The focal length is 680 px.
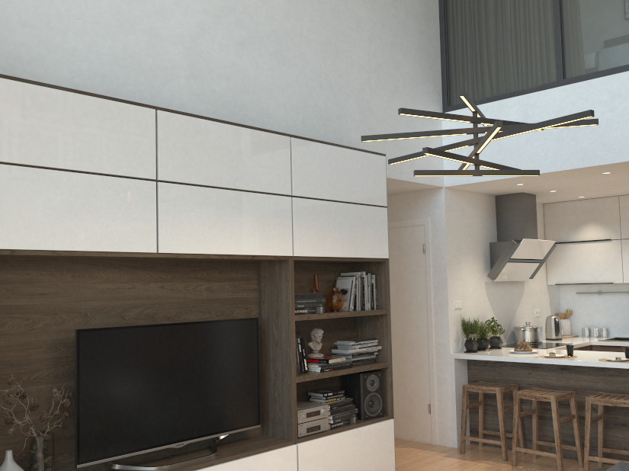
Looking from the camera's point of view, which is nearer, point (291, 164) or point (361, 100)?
point (291, 164)

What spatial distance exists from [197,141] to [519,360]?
3.41 meters

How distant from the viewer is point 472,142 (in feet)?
10.3

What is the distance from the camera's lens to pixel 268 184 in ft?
13.9

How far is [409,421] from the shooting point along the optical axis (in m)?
6.46

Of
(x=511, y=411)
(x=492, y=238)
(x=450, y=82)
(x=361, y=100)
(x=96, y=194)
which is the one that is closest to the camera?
(x=96, y=194)

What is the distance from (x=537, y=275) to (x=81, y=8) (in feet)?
18.4

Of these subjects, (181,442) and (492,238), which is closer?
(181,442)

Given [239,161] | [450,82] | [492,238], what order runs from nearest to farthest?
[239,161] < [450,82] < [492,238]

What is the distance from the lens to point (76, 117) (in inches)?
132

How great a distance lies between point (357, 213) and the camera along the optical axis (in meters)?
4.84

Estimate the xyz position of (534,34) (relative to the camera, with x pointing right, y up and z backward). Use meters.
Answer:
(1.89, 1.73, -5.77)

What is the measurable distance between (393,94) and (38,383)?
12.2ft

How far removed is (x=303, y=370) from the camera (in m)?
4.49

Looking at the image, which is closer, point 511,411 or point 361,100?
point 361,100

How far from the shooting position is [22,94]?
318 centimetres

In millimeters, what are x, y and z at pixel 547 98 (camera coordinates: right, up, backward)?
(1956, 1147, -5610)

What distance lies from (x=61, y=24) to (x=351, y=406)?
3036 millimetres

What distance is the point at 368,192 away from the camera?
16.2 feet

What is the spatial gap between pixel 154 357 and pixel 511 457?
3.41 meters

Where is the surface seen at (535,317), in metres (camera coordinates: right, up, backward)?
(2.47, -0.92, -7.45)

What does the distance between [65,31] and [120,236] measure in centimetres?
119

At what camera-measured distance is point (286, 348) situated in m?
4.34
